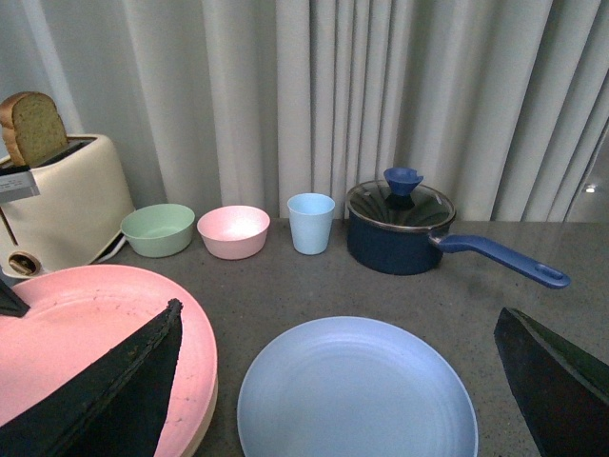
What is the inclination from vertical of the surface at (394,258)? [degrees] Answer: 3°.
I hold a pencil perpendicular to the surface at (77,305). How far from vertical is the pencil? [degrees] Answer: 45°.
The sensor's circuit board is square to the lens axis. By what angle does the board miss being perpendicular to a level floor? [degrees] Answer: 30°.
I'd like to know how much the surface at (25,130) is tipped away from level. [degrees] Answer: 88°.
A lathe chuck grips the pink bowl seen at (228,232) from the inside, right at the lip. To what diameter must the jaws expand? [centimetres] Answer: 11 cm.
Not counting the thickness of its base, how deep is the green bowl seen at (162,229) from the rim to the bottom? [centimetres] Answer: 4 cm.
